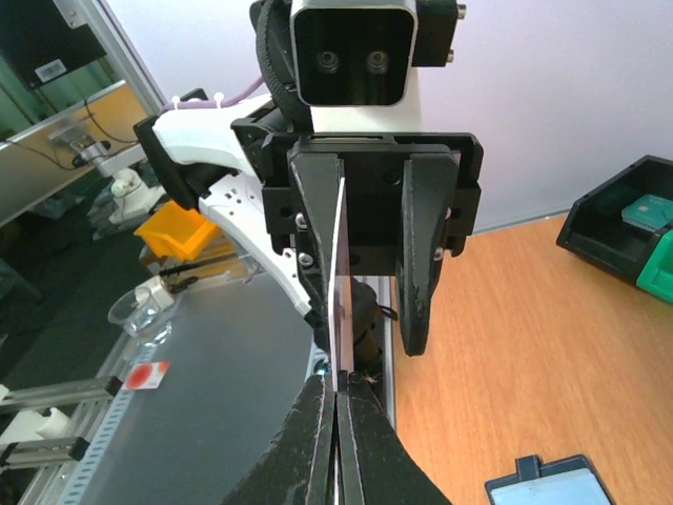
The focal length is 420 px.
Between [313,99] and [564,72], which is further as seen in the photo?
[564,72]

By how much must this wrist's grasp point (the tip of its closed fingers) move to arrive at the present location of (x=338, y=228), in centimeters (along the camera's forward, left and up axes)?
(3.7, -0.1, 4.0)

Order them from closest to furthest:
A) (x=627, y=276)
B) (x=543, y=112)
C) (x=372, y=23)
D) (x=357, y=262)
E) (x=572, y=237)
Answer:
(x=372, y=23)
(x=357, y=262)
(x=627, y=276)
(x=572, y=237)
(x=543, y=112)

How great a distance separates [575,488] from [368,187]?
389 mm

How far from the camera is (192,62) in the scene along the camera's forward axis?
0.648 m

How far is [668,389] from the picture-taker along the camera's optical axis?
0.429m

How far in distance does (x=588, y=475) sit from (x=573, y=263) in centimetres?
30.5

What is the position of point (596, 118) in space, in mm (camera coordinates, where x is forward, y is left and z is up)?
(650, -418, 208)

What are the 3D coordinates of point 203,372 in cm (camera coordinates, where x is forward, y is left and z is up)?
(70.0, 22.1, -21.0)

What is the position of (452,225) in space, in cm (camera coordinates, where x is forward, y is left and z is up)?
(20.1, -5.8, 1.2)

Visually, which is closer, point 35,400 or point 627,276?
point 627,276

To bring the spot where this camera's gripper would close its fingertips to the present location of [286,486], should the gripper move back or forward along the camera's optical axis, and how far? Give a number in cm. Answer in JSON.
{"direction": "back", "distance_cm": 4.3}

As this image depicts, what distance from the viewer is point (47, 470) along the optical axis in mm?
657

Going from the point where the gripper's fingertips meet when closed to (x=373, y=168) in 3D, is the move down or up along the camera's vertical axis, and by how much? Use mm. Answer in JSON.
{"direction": "up", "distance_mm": 68}

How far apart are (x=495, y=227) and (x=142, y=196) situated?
1.101m

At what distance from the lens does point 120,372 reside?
0.781m

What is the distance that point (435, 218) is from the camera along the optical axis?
0.150 m

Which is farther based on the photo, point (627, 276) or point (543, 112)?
point (543, 112)

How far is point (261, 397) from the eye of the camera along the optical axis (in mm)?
617

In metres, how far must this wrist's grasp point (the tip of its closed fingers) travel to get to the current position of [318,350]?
0.564

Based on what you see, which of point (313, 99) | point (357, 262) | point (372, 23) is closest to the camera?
point (372, 23)

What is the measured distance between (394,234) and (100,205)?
460.5 cm

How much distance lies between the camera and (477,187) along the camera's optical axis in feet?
0.631

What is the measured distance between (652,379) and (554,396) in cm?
10.0

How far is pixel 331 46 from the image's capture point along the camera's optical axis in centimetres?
14.6

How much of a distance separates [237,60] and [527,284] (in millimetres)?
554

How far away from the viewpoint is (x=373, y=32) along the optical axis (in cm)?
14.2
